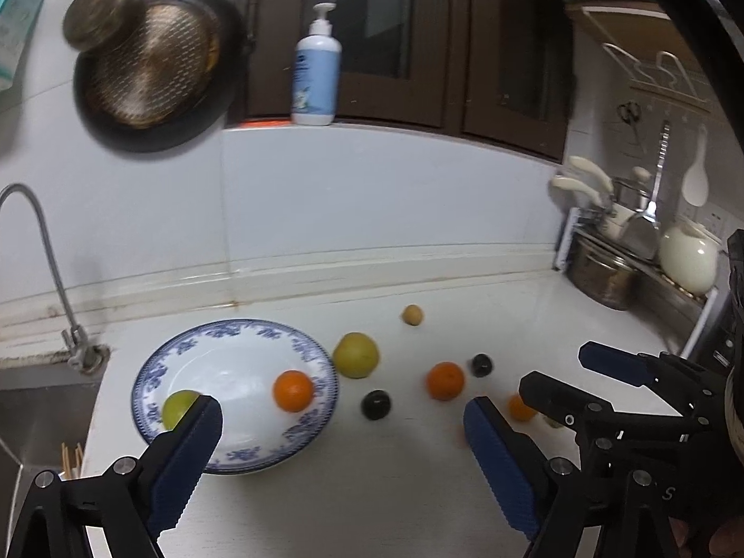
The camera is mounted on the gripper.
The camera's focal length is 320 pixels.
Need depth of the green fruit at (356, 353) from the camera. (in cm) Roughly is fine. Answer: 32 cm
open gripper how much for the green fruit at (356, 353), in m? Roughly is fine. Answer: 0.05 m
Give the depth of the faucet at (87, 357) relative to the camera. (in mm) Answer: 324 mm
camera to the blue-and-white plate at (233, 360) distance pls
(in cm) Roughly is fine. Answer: 35 cm
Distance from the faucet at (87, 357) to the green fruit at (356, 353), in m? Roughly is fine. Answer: 0.35 m
